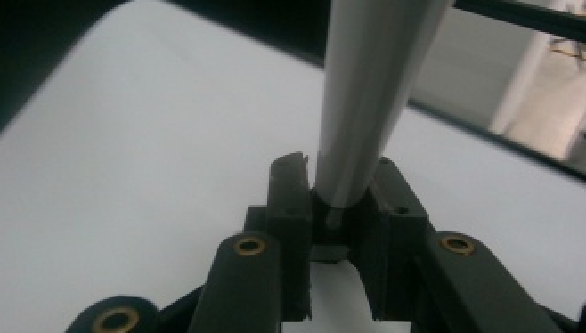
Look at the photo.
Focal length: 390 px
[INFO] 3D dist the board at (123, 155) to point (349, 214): 11 cm
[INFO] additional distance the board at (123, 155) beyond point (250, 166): 2 cm
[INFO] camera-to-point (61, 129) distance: 18 cm
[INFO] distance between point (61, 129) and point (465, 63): 145 cm
